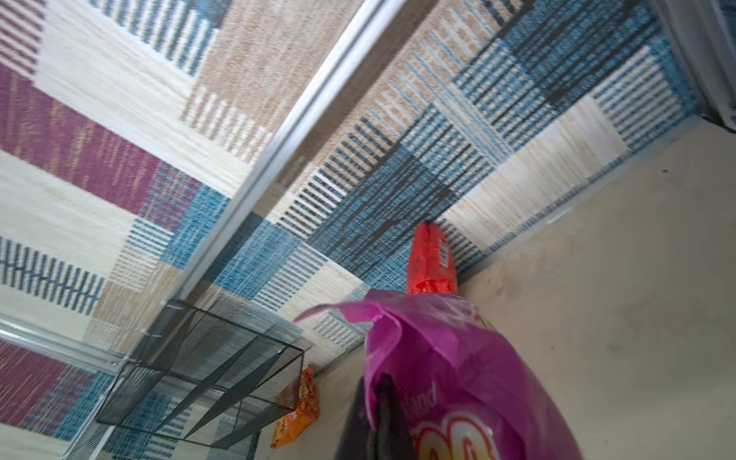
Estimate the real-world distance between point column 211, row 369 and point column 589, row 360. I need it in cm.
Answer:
About 86.8 centimetres
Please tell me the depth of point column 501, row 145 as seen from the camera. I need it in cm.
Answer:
About 44.5 centimetres
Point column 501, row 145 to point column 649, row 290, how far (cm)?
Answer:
About 23.7 centimetres
